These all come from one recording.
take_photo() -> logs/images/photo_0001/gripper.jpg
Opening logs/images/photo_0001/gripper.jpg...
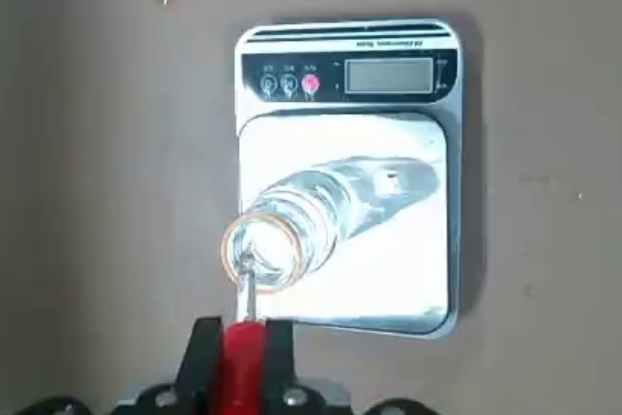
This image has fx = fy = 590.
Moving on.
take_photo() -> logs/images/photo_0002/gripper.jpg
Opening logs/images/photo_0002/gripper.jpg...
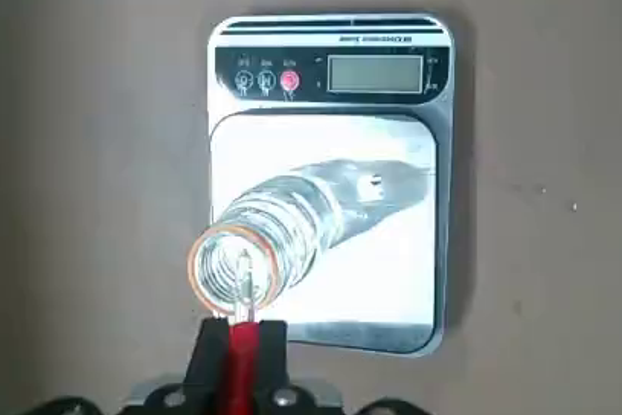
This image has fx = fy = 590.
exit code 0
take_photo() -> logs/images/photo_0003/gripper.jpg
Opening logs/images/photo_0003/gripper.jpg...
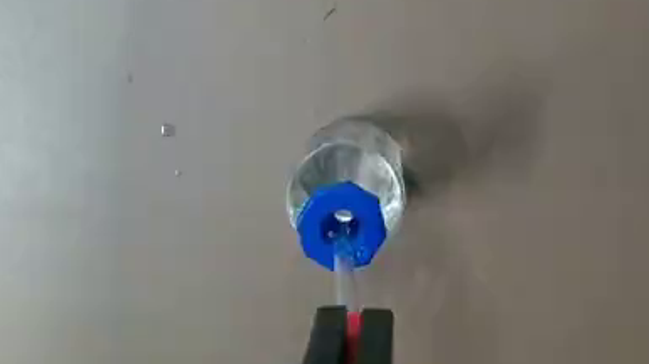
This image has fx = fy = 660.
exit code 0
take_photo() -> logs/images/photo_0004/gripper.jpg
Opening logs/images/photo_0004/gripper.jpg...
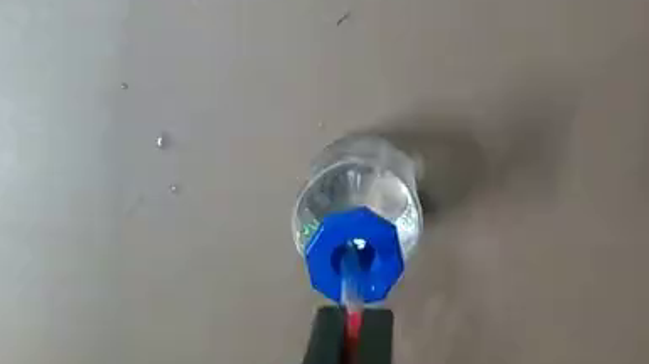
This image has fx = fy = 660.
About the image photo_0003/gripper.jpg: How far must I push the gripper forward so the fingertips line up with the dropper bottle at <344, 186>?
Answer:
Around 11.0 centimeters
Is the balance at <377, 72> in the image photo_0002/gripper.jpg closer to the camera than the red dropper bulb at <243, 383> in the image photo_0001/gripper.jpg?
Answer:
No
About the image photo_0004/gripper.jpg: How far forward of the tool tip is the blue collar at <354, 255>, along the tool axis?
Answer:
Around 8.3 centimeters
